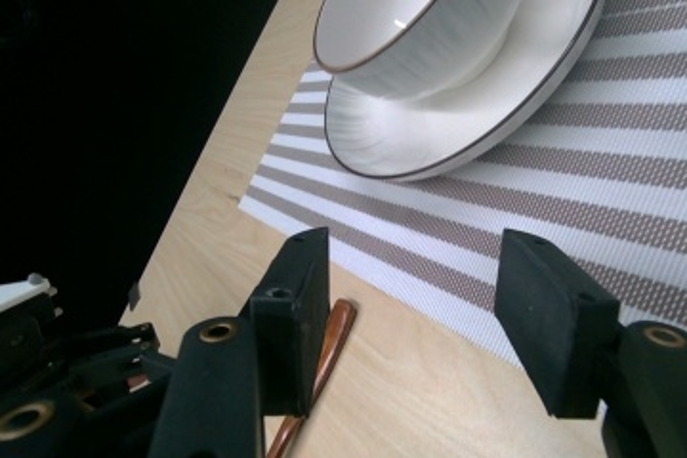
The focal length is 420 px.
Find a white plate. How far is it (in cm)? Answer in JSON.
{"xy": [397, 140], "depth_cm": 25.6}
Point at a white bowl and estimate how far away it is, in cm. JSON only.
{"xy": [403, 50], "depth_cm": 17.5}
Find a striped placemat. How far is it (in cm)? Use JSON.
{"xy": [634, 174], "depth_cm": 15.9}
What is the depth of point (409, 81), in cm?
19.3
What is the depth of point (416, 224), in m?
0.231
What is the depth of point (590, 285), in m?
0.074
